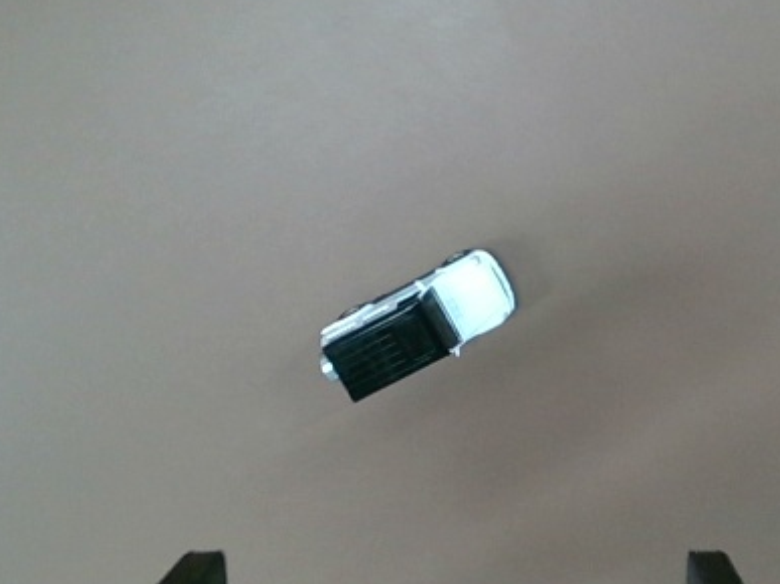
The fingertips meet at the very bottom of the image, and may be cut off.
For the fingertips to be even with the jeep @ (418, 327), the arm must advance 32.9 cm.
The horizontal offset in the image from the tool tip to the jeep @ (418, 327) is 4.7 cm left.
